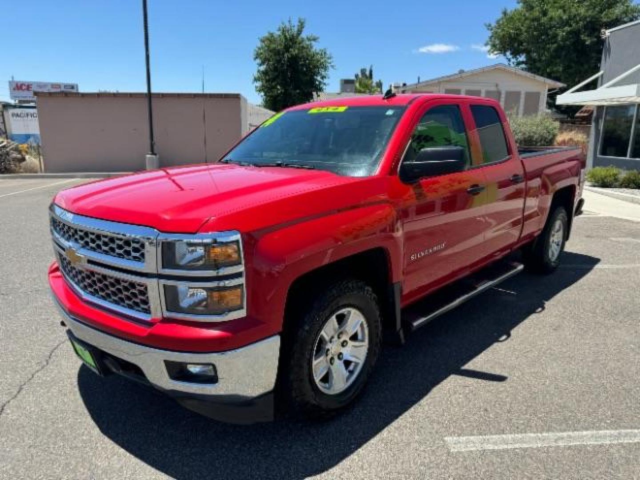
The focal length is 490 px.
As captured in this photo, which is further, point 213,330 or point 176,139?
point 176,139

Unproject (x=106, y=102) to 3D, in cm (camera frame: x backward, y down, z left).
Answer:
(-1936, -543, 847)

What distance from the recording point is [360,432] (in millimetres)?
2877

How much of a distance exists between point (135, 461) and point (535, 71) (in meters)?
46.0

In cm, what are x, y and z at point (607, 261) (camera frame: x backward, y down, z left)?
(-666, 29, -392)

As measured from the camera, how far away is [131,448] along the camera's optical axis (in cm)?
272

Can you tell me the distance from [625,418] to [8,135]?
30244 millimetres

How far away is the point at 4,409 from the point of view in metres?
3.07

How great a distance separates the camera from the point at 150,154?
17422 millimetres

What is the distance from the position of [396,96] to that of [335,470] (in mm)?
2730

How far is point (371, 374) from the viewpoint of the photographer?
10.9 ft

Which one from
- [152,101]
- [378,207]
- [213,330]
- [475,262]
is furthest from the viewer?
[152,101]

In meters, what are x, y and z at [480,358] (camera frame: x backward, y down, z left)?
(-3.82, 0.92, -1.25)

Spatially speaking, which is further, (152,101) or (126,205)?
(152,101)

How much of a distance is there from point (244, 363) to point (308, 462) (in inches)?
29.0

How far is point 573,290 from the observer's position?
5.43 m

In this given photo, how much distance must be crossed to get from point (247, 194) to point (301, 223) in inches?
13.1

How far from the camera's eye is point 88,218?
8.45ft

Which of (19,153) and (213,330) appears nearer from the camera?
(213,330)

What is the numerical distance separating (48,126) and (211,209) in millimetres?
20299

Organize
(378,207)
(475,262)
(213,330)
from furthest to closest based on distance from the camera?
(475,262) → (378,207) → (213,330)

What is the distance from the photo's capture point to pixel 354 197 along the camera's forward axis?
2852mm

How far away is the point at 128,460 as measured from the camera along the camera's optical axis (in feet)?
8.63
